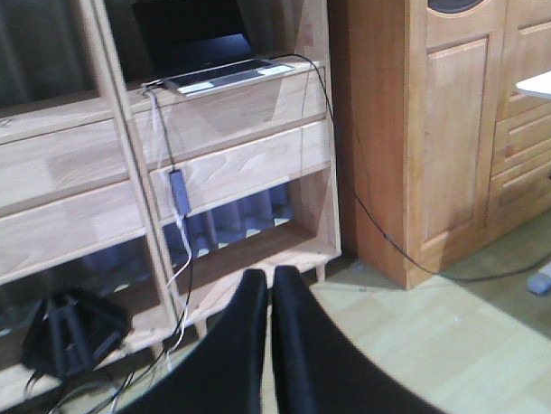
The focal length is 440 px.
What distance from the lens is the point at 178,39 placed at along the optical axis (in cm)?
123.4

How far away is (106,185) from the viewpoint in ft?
3.534

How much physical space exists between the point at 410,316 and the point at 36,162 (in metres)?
1.144

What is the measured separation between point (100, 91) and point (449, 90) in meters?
0.964

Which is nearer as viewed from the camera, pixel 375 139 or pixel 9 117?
pixel 9 117

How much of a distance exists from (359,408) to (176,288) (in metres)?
1.438

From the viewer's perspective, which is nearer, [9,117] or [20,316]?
[9,117]

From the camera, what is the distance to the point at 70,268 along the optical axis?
1.461 metres

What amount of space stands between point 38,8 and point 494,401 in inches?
61.45

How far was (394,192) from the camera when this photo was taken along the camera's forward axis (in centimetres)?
141.7

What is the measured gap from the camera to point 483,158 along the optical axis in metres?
1.509

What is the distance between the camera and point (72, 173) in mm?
1029

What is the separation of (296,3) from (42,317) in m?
1.143

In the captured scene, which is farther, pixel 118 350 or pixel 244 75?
pixel 118 350

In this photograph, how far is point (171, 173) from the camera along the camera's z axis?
111.6 centimetres

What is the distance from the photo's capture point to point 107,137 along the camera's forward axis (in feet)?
3.399

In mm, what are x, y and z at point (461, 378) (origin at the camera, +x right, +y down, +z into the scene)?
(490, 452, 1223)

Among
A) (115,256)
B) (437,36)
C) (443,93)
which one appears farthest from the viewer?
(115,256)

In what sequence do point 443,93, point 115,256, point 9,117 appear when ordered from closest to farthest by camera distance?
1. point 9,117
2. point 443,93
3. point 115,256

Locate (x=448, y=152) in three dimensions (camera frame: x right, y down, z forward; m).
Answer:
(0.537, -0.170, 1.397)

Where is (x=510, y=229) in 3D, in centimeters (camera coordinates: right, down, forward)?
(90.6, 8.4, 175.8)

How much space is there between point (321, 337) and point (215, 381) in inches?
0.88

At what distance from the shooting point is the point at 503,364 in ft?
4.074
